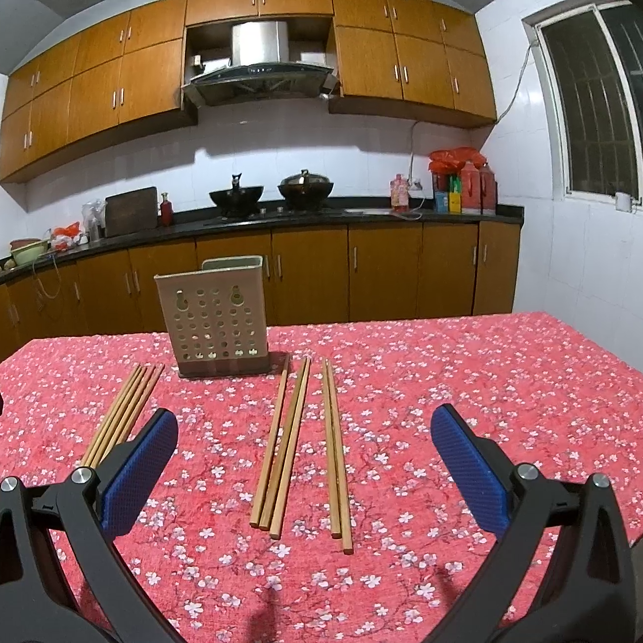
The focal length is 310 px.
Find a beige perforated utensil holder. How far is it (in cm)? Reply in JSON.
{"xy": [213, 306], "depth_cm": 35.3}
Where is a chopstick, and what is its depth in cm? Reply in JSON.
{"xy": [282, 494], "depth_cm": 21.1}
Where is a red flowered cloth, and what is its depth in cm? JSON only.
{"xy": [527, 380], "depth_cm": 32.4}
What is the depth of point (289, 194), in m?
1.598
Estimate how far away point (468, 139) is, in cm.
180.2
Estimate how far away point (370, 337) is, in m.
0.482
